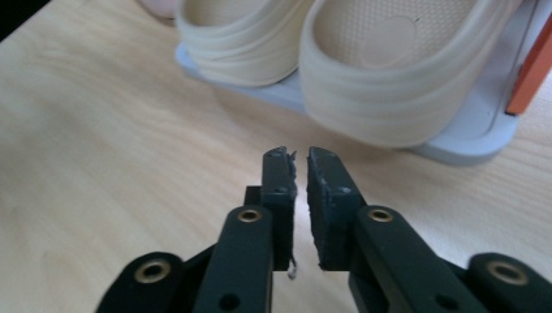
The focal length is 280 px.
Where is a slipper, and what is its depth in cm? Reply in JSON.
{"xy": [396, 54], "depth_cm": 14.5}
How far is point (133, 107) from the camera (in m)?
0.24
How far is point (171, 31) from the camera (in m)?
0.28
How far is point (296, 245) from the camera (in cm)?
15.2
